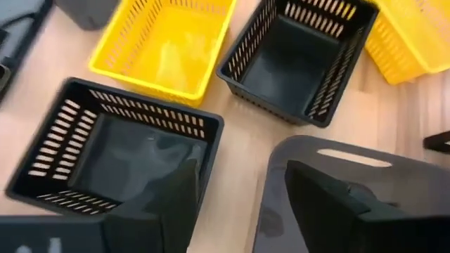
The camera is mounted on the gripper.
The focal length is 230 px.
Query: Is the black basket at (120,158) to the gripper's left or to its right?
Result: left
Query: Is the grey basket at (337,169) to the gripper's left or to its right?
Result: right
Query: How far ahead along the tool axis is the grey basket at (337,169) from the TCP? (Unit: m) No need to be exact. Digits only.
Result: 0.11
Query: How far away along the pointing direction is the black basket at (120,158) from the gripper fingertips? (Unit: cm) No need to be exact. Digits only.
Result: 12
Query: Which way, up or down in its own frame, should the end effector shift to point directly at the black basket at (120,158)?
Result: down
